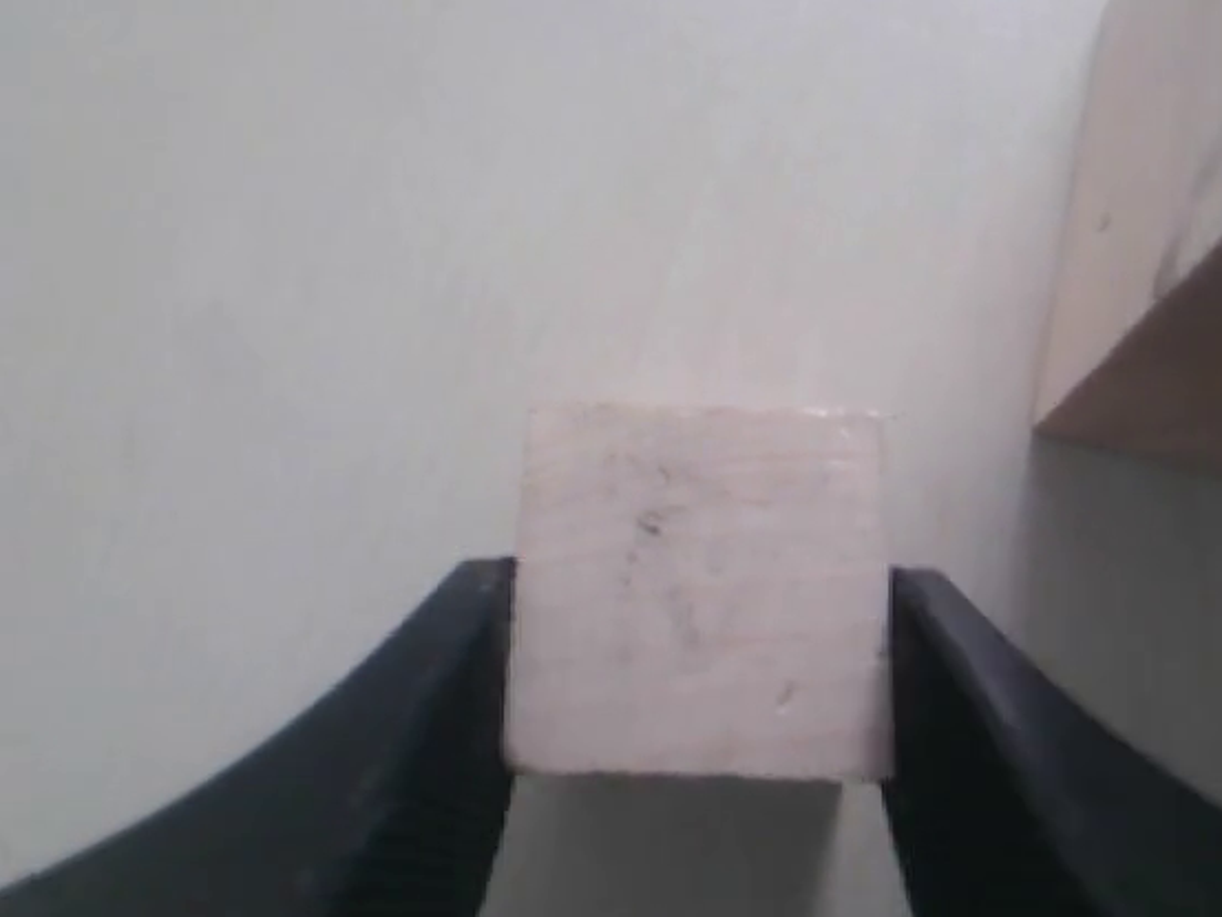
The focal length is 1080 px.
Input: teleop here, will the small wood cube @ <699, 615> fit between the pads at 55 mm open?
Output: yes
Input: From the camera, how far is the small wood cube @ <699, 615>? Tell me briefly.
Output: Roughly 113 mm from the viewpoint.
